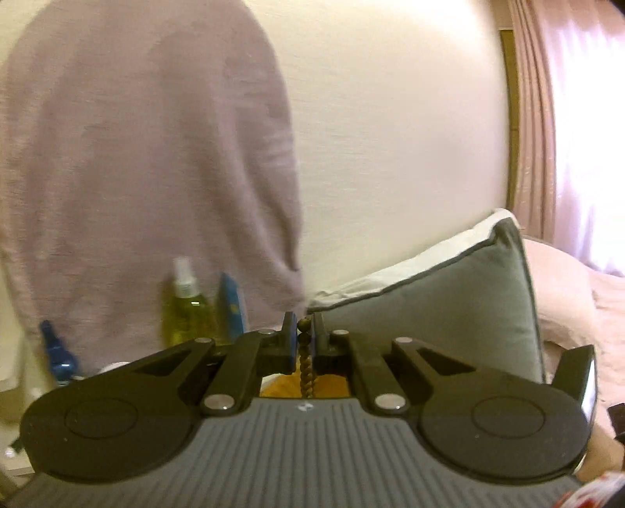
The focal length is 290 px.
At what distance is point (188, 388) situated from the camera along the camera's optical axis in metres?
0.067

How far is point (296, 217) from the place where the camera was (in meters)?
0.437

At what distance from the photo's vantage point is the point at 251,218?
0.387 metres

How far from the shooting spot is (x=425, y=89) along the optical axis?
0.707 metres

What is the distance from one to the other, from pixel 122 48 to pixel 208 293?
333 mm

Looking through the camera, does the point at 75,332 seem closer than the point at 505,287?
Yes

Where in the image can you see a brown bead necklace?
[306,375]

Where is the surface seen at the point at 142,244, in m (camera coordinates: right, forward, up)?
(-0.189, 0.300, 0.005)

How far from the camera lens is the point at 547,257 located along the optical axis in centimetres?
86.1

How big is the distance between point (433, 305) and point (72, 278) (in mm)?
456

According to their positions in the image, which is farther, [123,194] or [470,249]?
[470,249]

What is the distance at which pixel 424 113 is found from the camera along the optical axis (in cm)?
71.8

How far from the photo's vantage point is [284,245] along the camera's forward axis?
442 millimetres

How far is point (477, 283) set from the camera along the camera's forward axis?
349 millimetres

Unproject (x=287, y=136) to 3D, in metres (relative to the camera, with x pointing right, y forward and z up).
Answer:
(-0.029, 0.409, 0.164)

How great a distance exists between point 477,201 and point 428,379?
1318mm

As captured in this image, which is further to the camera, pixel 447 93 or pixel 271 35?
pixel 447 93

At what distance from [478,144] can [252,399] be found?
4.433ft
